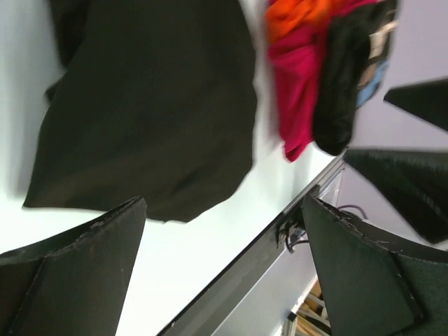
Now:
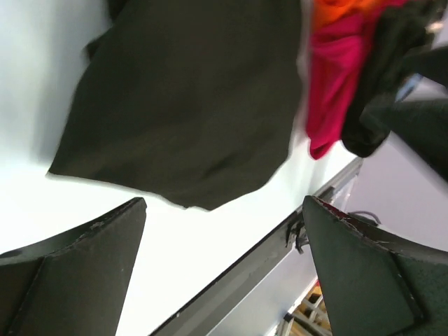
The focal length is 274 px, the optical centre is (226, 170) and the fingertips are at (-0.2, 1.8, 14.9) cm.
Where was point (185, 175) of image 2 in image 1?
[153, 193]
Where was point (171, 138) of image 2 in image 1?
[134, 162]
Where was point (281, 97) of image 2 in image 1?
[236, 113]
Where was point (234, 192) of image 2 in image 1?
[206, 204]
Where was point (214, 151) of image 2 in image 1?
[179, 169]
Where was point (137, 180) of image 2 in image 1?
[107, 203]
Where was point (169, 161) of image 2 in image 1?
[136, 182]
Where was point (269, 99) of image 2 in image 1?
[224, 116]
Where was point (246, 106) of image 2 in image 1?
[202, 125]
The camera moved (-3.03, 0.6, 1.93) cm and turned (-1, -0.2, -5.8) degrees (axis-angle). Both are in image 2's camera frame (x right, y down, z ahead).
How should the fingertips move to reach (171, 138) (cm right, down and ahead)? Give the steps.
Same point in image 1: (134, 162)
Lens distortion: small
Corrected for the turn = (134, 162) rotated by (1, 0.2, 5.8) degrees = (136, 148)
Shift in x = 136 − 171 = -35 px
Pixels from centre = 136 − 226 = -90 px
Depth = (focal length × move right − pixels from centre × move ahead) ÷ shift = (274 × (-3.03) − (-90) × 1.93) ÷ (-35) = (-830.22 − (-173.7)) ÷ (-35) = -656.52 ÷ (-35) = 18.8 cm
Right of the camera = (x − centre x) × depth ÷ focal length = (171 − 226) × 18.8 ÷ 274 = -3.8 cm
Down from the camera = (y − centre y) × depth ÷ focal length = (138 − 170) × 18.8 ÷ 274 = -2.2 cm
Offset = (right, down, depth) − fingertips = (-3.8, -2.2, 18.8) − (-0.2, 1.8, 14.9) = (-3.6, -4.0, 3.9) cm
If I closed now, would that point be between the fingertips? no
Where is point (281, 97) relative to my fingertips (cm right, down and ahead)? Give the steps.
Same point in image 1: (236, 113)
Lens distortion: small
Corrected for the turn = (236, 113) rotated by (1, 0.2, 5.8) degrees = (243, 109)
Shift in x = 243 − 281 = -38 px
Pixels from centre = 243 − 226 = 17 px
Depth = (focal length × move right − pixels from centre × move ahead) ÷ shift = (274 × (-3.03) − 17 × 1.93) ÷ (-38) = (-830.22 − 32.81) ÷ (-38) = -863.03 ÷ (-38) = 22.7 cm
Right of the camera = (x − centre x) × depth ÷ focal length = (281 − 226) × 22.7 ÷ 274 = 4.6 cm
Down from the camera = (y − centre y) × depth ÷ focal length = (97 − 170) × 22.7 ÷ 274 = -6.0 cm
Offset = (right, down, depth) − fingertips = (4.6, -6.0, 22.7) − (-0.2, 1.8, 14.9) = (4.8, -7.8, 7.8) cm
If I closed now, would that point be between the fingertips? no
